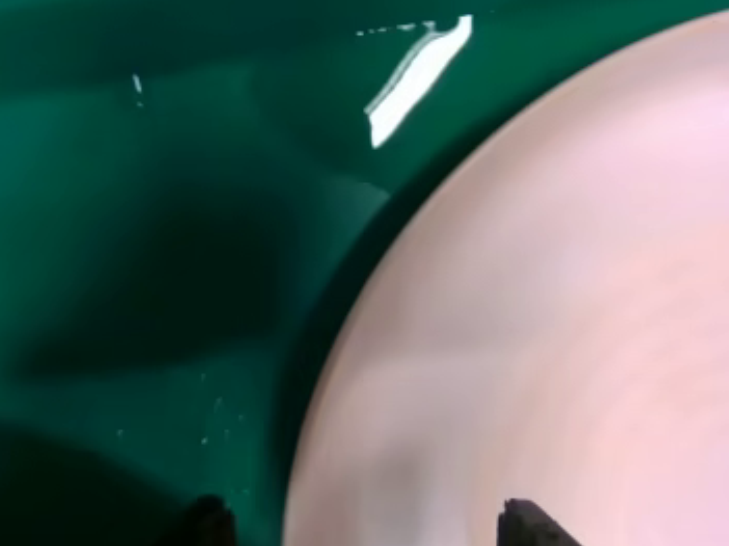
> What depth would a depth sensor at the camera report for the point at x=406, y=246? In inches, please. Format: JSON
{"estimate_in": 4.7}
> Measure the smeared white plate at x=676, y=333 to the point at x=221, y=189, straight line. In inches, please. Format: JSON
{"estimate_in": 3.6}
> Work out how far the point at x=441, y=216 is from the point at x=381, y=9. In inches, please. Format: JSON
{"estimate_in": 1.4}
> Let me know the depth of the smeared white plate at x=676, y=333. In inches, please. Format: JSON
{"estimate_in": 5.1}
